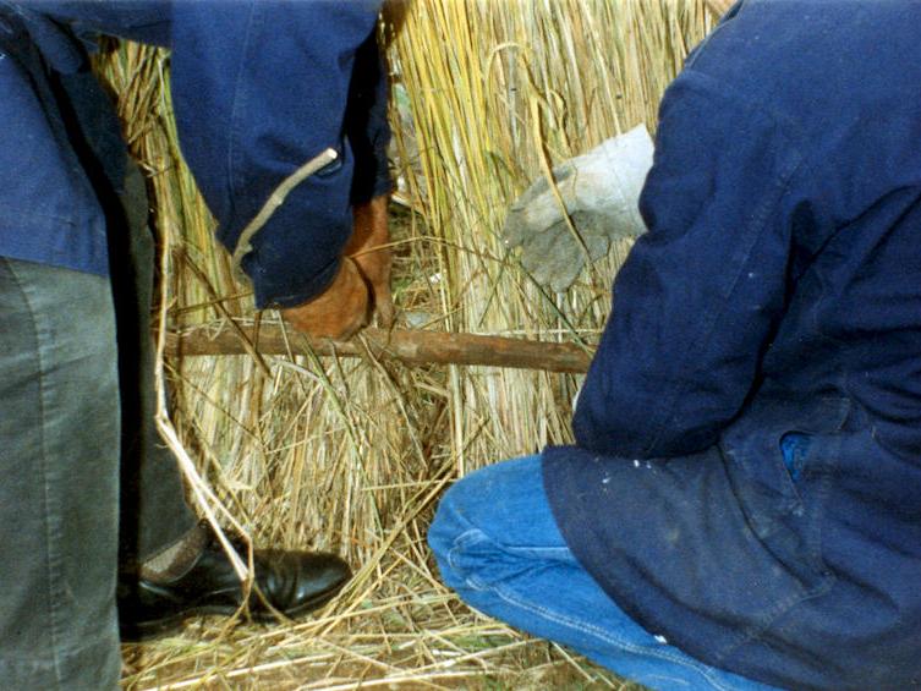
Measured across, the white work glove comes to 0.1 metres.
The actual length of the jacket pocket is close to 0.2 metres.
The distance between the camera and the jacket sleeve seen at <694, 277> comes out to 1.3 metres.
